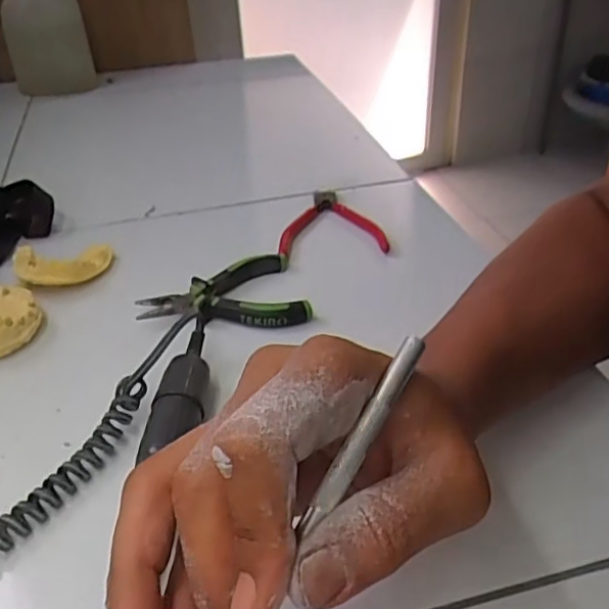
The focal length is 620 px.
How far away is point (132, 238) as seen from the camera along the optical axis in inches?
22.65

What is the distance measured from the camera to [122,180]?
39.16 inches

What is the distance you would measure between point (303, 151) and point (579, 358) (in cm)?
66.4

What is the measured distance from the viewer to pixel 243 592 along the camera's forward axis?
172mm

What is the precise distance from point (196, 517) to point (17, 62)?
2.621 ft

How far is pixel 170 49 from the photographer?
908mm

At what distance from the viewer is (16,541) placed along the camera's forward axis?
298 millimetres

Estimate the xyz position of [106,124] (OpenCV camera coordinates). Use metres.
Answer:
(-0.284, -0.260, 0.899)

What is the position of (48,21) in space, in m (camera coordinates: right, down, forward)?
(-0.318, -0.351, 0.777)

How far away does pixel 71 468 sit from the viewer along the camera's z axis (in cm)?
31.9

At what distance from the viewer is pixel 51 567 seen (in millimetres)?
288

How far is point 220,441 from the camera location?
0.569 feet

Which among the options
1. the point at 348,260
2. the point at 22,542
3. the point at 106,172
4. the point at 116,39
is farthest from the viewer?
the point at 106,172

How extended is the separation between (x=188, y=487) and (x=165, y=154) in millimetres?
843

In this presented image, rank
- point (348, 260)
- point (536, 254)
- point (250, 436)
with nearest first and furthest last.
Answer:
point (250, 436), point (536, 254), point (348, 260)

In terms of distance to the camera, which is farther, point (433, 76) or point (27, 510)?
point (433, 76)

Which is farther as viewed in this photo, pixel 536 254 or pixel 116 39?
pixel 116 39

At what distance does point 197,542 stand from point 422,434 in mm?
82

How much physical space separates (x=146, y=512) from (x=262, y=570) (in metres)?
0.046

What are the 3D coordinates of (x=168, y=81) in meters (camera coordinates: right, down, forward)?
(-0.188, -0.307, 0.859)

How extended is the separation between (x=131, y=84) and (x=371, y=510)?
2.599 ft

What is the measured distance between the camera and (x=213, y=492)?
0.184m

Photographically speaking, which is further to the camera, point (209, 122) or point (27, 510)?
point (209, 122)
